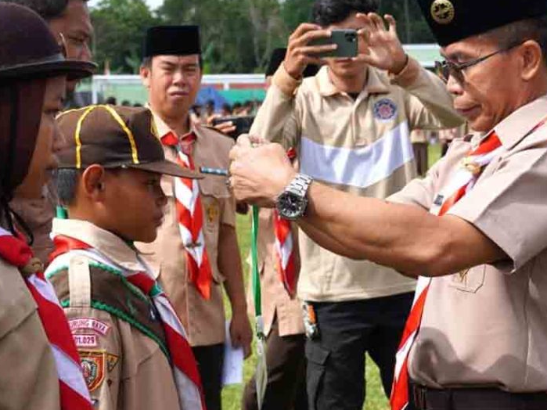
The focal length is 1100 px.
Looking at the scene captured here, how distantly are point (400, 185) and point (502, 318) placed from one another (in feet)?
7.96

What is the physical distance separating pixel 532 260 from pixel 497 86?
556 millimetres

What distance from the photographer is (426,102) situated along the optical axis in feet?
17.2

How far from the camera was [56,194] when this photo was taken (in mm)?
3604

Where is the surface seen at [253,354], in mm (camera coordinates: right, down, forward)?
(-154, 1175, 8662)

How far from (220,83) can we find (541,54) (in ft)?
157

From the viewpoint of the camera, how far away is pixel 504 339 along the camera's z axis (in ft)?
10.5

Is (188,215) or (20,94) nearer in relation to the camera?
(20,94)

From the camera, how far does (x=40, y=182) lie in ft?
8.26

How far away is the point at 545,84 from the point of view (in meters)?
3.41

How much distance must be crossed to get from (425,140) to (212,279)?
2098 cm

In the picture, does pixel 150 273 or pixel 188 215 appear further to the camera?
pixel 188 215

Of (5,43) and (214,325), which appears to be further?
(214,325)

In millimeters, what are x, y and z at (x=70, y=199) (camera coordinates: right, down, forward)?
(-655, -16, 3536)

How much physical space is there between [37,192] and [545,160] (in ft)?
4.73

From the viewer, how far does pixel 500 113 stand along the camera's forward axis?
11.2 ft

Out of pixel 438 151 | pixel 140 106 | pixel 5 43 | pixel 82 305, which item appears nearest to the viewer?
pixel 5 43

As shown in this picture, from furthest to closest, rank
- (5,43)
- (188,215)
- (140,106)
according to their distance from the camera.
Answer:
(188,215) > (140,106) > (5,43)

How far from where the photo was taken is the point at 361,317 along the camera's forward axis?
5.42 m

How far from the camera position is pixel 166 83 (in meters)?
5.70

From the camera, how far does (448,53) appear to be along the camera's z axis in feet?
11.3

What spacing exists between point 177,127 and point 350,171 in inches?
36.0

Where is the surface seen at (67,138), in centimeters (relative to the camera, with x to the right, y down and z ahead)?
(-66, -21, 353)
